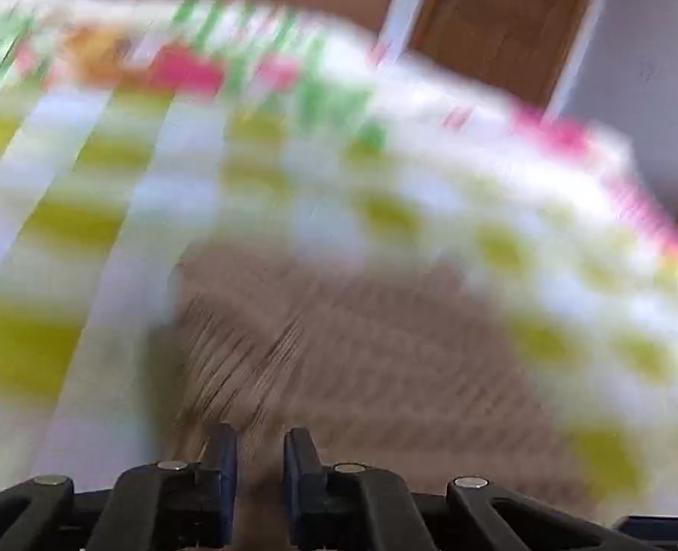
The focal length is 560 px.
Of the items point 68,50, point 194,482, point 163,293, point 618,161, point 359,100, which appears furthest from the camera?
point 618,161

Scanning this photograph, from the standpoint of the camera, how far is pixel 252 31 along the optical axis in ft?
2.957

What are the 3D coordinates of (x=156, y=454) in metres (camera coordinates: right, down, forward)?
(-0.069, 0.068, 0.198)

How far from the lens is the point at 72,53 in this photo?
19.91 inches

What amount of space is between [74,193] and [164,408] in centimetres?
18.3

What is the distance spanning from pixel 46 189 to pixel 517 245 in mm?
394

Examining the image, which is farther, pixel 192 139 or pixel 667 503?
pixel 192 139

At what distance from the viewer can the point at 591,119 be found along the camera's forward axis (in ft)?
8.825

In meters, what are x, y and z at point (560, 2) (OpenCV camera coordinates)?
(1.246, -1.481, 2.641)

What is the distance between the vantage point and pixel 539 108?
2.980m

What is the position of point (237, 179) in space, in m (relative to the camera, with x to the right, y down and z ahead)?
(-0.076, -0.074, 0.420)

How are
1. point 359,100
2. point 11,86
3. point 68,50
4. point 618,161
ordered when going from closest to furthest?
point 11,86
point 68,50
point 359,100
point 618,161

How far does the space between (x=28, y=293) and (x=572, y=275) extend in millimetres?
443

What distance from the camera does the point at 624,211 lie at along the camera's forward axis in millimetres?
703

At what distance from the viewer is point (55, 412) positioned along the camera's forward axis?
0.193 m

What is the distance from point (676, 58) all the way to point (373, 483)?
2.752m

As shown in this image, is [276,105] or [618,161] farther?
[618,161]

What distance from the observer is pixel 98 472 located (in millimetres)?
180

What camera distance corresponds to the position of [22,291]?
0.238 m

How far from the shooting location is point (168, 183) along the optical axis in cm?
38.1

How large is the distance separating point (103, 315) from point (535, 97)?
313.3 centimetres

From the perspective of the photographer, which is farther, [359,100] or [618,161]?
[618,161]

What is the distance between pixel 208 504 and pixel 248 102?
0.503 m
